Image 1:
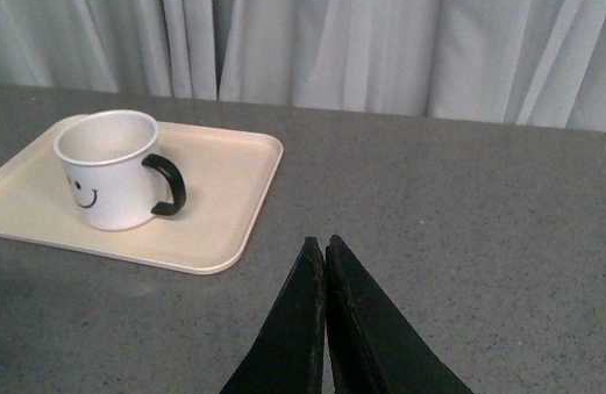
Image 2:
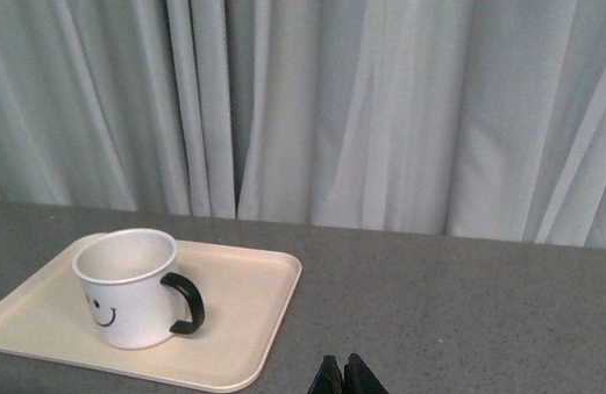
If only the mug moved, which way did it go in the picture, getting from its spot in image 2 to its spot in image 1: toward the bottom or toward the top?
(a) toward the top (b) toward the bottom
a

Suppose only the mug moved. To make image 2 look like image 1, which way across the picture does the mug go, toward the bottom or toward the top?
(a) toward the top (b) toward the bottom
a

